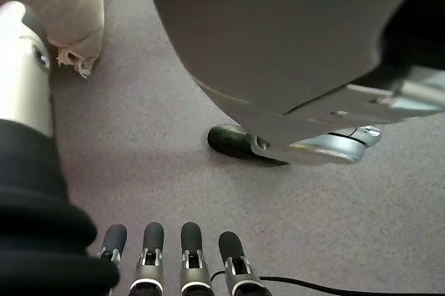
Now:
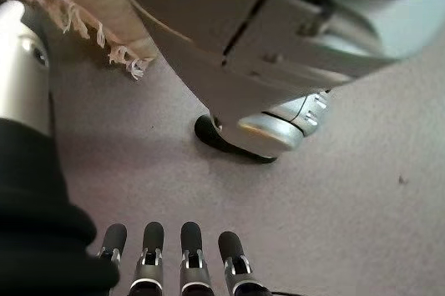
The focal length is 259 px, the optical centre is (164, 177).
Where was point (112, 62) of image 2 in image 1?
[61, 64]
